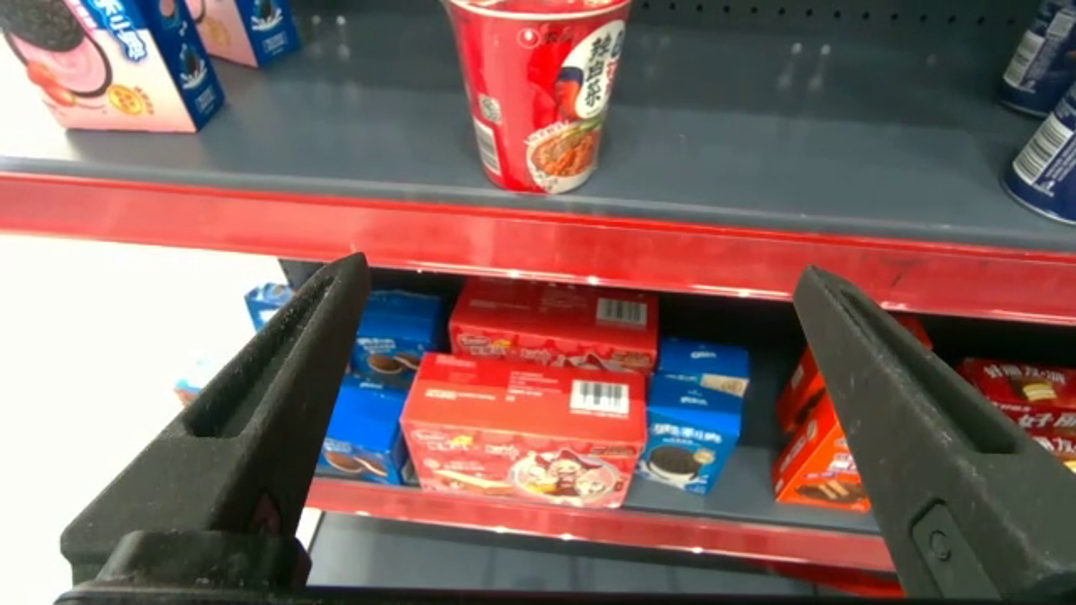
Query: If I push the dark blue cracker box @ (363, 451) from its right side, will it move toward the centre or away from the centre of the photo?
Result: away from the centre
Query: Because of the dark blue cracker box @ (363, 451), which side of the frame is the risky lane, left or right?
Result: left
